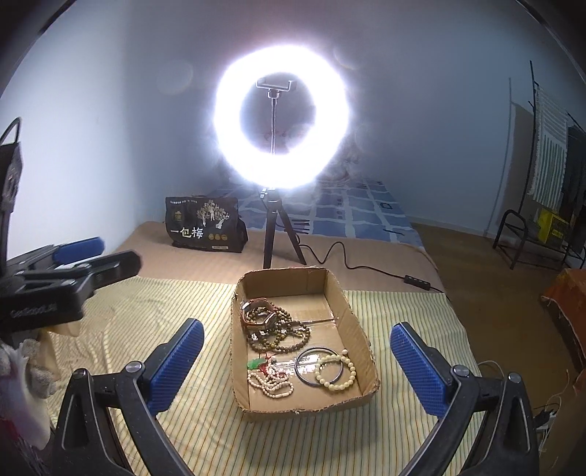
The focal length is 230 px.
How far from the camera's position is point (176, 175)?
860 millimetres

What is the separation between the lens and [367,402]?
0.245 metres

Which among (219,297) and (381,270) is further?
(381,270)

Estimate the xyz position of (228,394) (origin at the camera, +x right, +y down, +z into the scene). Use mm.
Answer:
(-93, 198, 264)

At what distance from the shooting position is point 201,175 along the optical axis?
1.058 metres

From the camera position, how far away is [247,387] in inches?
10.67

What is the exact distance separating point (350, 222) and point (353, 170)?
1.592 ft

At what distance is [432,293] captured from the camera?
447 millimetres

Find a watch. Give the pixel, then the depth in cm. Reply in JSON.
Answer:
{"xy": [270, 318], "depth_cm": 35.4}

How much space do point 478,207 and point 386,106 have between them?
46.72 inches

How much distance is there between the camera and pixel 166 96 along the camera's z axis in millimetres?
636

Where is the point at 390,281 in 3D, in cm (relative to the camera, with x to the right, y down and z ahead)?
(22.9, 6.2, 50.0)

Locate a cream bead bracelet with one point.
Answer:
(339,372)

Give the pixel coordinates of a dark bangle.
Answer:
(311, 366)

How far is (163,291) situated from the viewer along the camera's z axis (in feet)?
1.439

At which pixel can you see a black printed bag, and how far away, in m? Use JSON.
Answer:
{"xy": [205, 227], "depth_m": 0.570}

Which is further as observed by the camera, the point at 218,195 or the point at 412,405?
the point at 218,195

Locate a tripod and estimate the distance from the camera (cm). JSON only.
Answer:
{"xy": [270, 235], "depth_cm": 47.8}

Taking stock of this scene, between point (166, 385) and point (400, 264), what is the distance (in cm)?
59.8

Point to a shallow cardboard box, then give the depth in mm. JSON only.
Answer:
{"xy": [352, 315], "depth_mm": 329}

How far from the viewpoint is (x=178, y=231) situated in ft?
1.917

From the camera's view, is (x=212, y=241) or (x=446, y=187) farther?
(x=446, y=187)

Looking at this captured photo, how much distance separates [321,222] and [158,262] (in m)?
0.557
